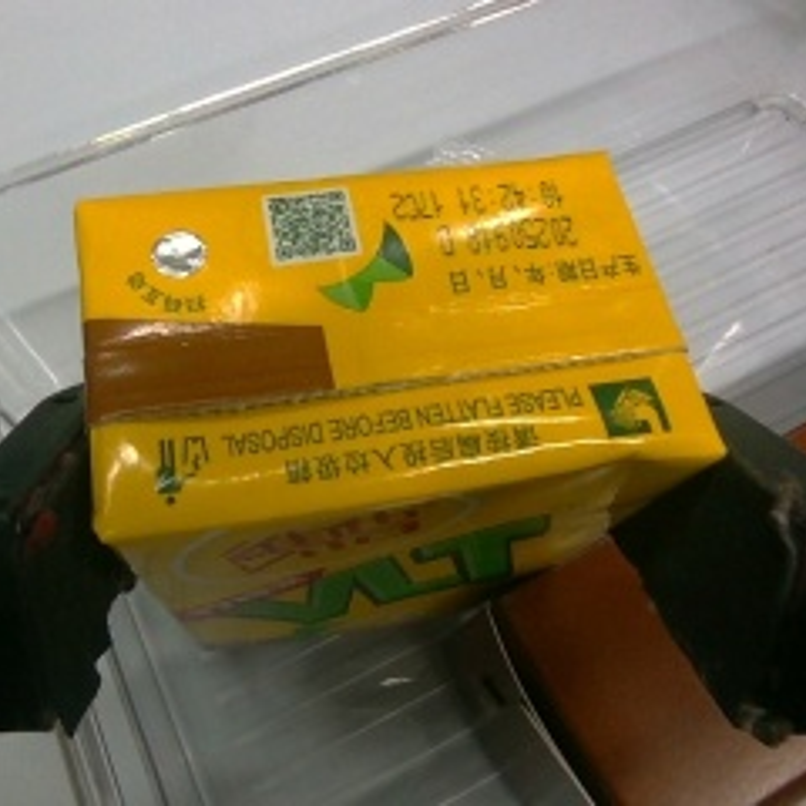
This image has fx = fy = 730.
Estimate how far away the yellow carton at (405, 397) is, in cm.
7.2
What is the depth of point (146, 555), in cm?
7.1
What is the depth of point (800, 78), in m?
0.247
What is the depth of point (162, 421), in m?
0.069
